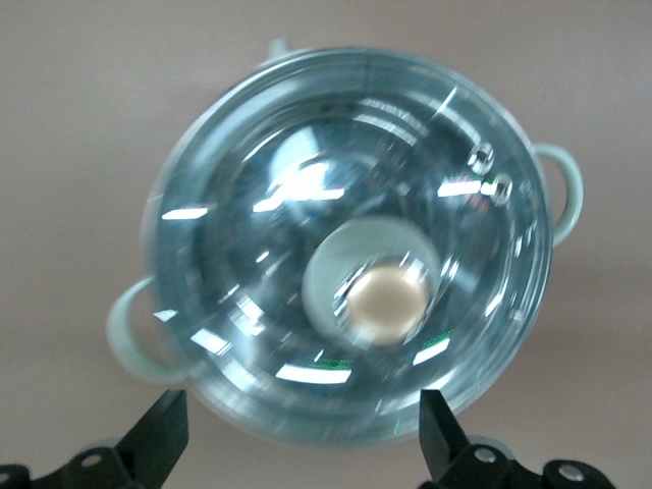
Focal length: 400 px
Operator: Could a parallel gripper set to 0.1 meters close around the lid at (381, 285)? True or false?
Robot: False.
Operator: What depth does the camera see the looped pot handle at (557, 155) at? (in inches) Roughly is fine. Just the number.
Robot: 10
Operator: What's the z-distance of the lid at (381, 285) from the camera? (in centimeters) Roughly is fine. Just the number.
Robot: 18
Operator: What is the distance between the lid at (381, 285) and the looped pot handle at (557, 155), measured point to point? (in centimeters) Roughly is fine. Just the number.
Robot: 17
